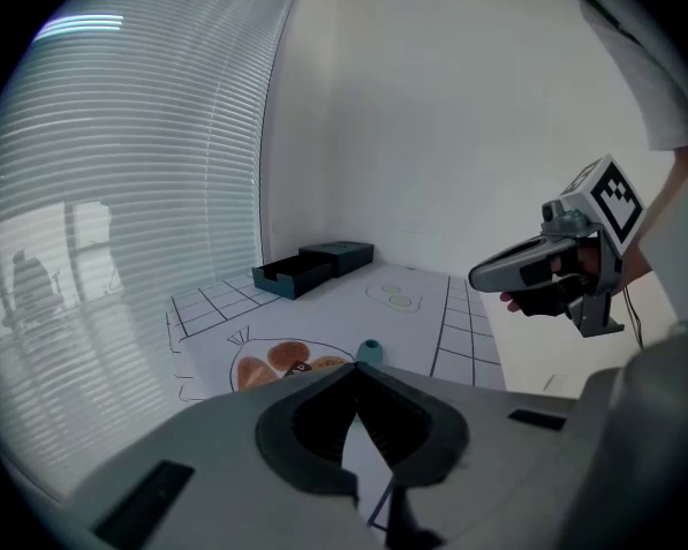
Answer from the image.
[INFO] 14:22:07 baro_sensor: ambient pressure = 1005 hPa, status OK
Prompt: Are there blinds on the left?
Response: Yes, white horizontal blinds.

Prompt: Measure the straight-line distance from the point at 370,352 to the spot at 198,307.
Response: 0.324 m or so.

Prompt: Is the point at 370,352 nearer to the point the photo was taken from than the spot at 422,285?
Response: Yes.

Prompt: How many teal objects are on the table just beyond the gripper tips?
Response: There is one teal object there.

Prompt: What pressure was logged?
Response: 1005 hPa

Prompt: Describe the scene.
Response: A gripper points towards a white table covering printed with grid lines and food drawings, with a dark open box and a small teal object on it. Window blinds cover the left side, and a plain white wall is behind. On the right, a hand holds another gripper device with a black-and-white marker on it.

